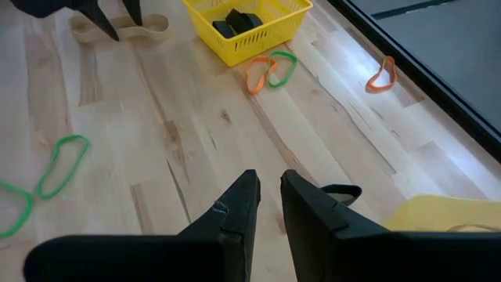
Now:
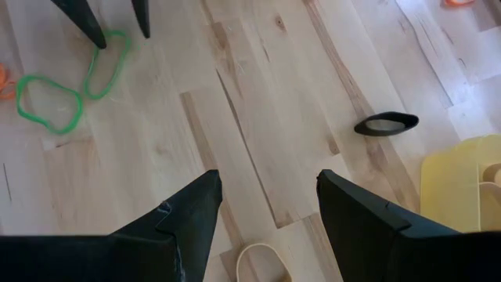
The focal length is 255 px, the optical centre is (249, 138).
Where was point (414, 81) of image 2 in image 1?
[354, 153]
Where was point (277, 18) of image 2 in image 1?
[223, 112]
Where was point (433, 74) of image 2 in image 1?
[371, 146]
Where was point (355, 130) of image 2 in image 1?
hidden
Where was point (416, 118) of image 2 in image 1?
[359, 188]
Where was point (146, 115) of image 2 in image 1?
[95, 209]
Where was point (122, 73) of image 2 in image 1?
[77, 171]
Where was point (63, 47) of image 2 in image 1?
[26, 153]
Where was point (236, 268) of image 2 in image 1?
out of view
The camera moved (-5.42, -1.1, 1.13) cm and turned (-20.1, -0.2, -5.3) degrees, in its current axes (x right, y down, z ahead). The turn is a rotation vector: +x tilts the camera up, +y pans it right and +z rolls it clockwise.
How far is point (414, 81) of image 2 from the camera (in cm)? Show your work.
Match in image 1: (354, 153)
Lens distortion: small
Without the rotation = (354, 153) rotated by (20.1, 0.2, 5.3) degrees = (361, 72)
Parallax in x = 361 − 414 = -53 px
Pixels from centre = 361 − 249 = 112 px
Depth = (focal length × move right − pixels from centre × move ahead) / parallax = (255 × (-5.42) − 112 × 1.13) / (-53) = (-1382.1 − 126.56) / (-53) = -1508.66 / (-53) = 28.5 cm
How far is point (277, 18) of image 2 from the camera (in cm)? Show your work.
Match in image 1: (223, 112)
Lens distortion: small
Without the rotation = (223, 112) rotated by (20.1, 0.2, 5.3) degrees = (228, 12)
Parallax in x = 228 − 277 = -49 px
Pixels from centre = 228 − 249 = -21 px
Depth = (focal length × move right − pixels from centre × move ahead) / parallax = (255 × (-5.42) − (-21) × 1.13) / (-49) = (-1382.1 − (-23.73)) / (-49) = -1358.37 / (-49) = 27.7 cm
